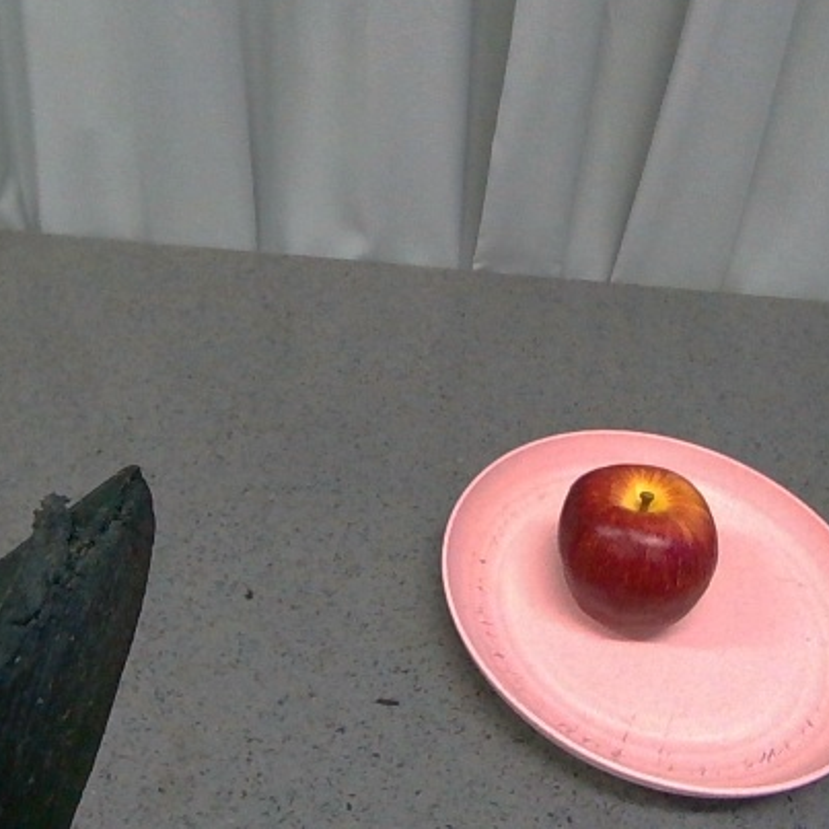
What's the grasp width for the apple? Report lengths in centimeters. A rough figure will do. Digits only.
7
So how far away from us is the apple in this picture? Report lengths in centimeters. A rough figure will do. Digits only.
38
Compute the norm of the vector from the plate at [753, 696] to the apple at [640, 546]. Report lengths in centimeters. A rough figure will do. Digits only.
10
